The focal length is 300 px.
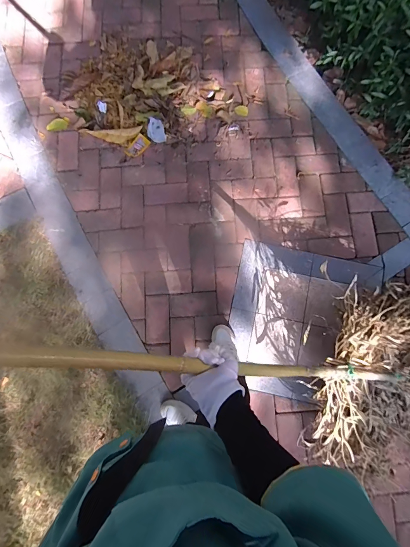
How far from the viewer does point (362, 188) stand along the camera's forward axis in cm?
135.2

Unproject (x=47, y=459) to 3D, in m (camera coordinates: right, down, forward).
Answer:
(-0.585, 0.690, 1.122)

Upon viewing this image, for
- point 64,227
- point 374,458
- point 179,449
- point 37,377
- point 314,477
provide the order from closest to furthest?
1. point 314,477
2. point 179,449
3. point 374,458
4. point 37,377
5. point 64,227

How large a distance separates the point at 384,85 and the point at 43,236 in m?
1.60

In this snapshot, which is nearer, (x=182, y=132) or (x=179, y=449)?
(x=179, y=449)

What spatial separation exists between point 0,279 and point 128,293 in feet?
1.84

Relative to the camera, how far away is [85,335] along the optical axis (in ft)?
4.05

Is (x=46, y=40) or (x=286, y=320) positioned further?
(x=46, y=40)

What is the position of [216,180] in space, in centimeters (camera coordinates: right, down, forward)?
(5.0, -42.0, 135.7)

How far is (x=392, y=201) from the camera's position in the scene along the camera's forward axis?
1.34 m

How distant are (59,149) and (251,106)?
36.46 inches

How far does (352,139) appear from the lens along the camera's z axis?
4.589ft

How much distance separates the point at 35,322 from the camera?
1.25 m

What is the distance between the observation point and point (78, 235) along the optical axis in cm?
132.3

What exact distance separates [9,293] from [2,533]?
2.887 feet

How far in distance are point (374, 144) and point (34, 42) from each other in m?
1.79

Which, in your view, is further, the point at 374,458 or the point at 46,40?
the point at 46,40

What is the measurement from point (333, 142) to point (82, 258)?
125.2 centimetres

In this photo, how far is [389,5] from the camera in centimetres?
119.6

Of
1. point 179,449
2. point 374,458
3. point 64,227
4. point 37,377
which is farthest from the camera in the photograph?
point 64,227

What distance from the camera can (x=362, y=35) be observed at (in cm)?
126.5

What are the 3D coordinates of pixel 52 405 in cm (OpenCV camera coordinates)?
(-59.7, 51.6, 118.3)

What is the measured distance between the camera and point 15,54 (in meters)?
1.53
